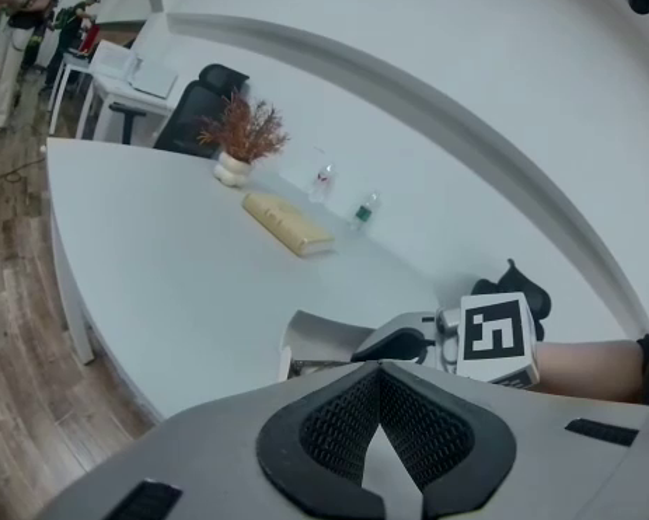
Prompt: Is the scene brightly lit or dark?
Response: Brightly lit

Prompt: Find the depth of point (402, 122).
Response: Depth: 859 millimeters.

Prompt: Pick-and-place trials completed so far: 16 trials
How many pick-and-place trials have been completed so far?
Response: 16 trials

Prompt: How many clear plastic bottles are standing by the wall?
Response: Two bottles

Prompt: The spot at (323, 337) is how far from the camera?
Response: Approximately 253 millimeters.

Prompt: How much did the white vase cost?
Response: I can't tell the vase's price from a photo.

